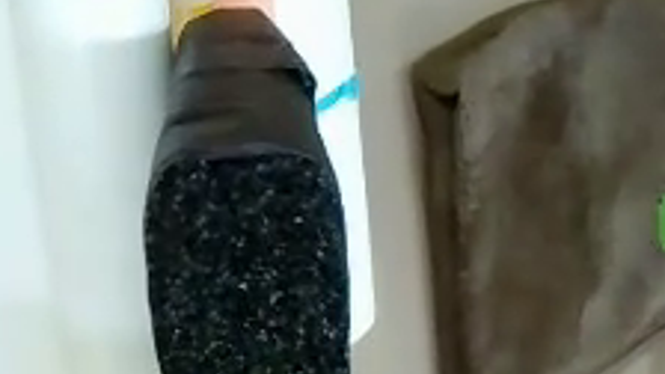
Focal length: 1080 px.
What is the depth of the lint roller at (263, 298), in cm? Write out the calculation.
Actual size ≈ 2.1 cm
Edges: (149, 309), (350, 290)
Size in pixels = sqrt((350 - 149)^2 + (309 - 290)^2) = 202 px
Distance from the camera = focal length * actual size / size in pixels = 1080 * 2.1 / 202 = 11.2 cm
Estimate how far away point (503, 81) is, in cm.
35.3
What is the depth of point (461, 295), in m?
0.357
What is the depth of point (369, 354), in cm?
35.0
